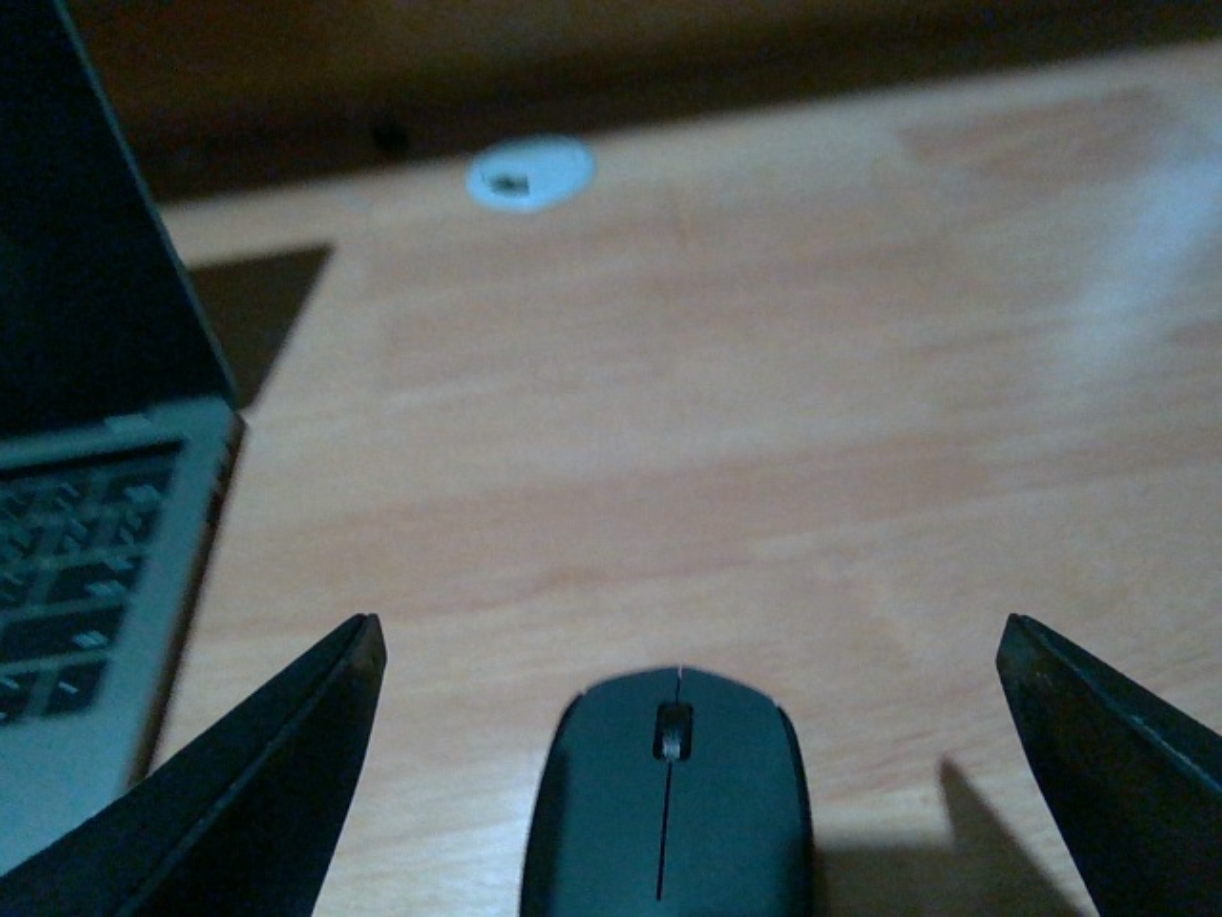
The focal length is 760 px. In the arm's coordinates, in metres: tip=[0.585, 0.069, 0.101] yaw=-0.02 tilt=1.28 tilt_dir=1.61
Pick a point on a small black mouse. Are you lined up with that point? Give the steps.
Small black mouse: at (673, 807)
Where the gripper would land if it went straight down: (710, 820)
Offset right in the picture ~ -0.007 m
Offset up in the picture ~ 0.003 m
Picture right, in the arm's axes = (cos(yaw), sin(yaw)) = (cos(-0.02), sin(-0.02)) = (1.000, -0.020)
Picture up, in the arm's axes = (-sin(yaw), cos(yaw)) = (0.020, 1.000)
Move = offset right * picture right + offset up * picture up = -0.007 * (1.000, -0.020) + 0.003 * (0.020, 1.000) = (-0.007, 0.003) m
Goal = tip + move = (0.585, 0.069) + (-0.007, 0.003) = (0.578, 0.072) m
Distance to move = sqrt((-0.007)**2 + 0.003**2) = 0.008 m
Lined up (within 0.02 m)? 0.008 < 0.02, so yes
